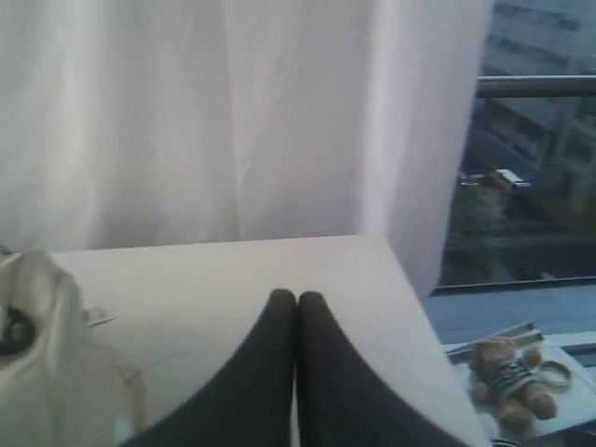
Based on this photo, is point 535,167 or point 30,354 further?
point 535,167

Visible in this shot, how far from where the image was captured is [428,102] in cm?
79.1

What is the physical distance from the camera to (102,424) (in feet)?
1.467

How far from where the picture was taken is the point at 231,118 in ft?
2.611

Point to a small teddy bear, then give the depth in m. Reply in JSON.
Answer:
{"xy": [507, 377], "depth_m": 1.467}

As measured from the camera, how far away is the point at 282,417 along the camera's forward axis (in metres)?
0.066

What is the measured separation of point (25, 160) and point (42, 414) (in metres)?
0.588

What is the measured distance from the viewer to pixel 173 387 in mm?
548

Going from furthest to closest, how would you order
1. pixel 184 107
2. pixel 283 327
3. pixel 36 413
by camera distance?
pixel 184 107, pixel 36 413, pixel 283 327

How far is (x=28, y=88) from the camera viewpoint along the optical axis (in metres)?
0.739

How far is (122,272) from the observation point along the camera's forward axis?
2.475 ft

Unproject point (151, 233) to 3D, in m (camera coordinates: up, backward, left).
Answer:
(-0.055, -0.877, 0.277)

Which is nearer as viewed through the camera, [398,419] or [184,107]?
[398,419]

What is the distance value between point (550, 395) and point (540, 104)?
1573 millimetres

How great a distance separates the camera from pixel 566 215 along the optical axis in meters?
2.730

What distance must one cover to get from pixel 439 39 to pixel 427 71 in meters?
0.050

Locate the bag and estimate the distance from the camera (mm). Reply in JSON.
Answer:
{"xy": [36, 354], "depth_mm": 347}

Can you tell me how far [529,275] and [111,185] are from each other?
203.5 cm

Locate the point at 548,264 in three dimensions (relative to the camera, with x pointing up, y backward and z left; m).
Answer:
(-0.301, -2.293, -1.248)
